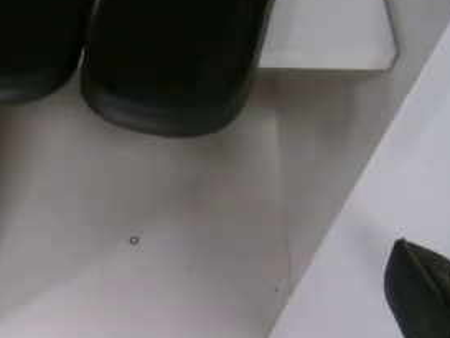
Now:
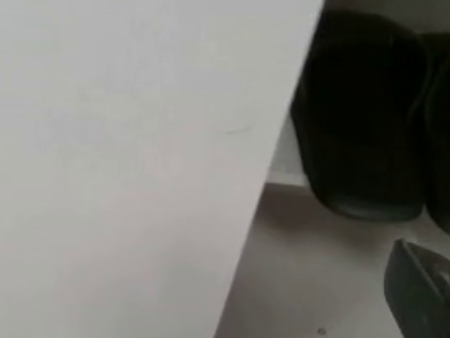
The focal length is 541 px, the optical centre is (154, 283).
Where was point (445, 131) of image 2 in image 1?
out of view
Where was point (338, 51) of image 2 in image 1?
out of view
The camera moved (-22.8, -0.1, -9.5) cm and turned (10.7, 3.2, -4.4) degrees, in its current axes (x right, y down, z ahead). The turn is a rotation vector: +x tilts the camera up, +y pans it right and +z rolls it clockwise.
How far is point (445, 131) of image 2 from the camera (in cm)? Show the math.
Same point in image 1: out of view, so can't triangulate
Depth ≈ 38.5 cm
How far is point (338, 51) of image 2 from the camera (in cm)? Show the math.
Same point in image 1: out of view, so can't triangulate
Depth ≈ 39.5 cm
